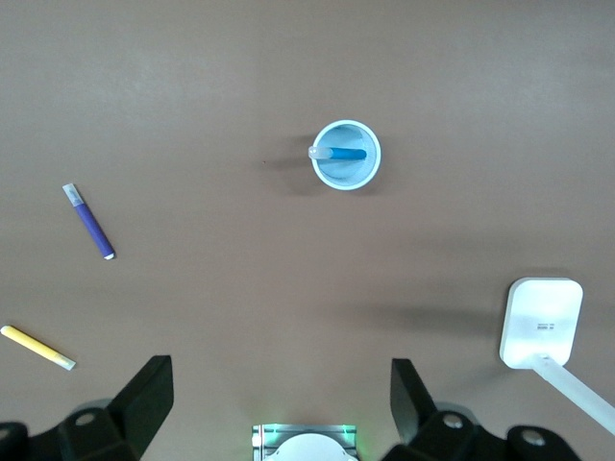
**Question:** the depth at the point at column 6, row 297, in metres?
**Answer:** 0.630 m

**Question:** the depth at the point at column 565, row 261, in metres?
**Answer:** 0.623 m

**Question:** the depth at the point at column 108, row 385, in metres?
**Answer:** 0.673 m

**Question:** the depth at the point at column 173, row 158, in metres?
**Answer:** 0.578 m

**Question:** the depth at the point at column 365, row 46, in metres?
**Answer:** 0.542 m

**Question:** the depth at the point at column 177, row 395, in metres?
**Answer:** 0.678 m

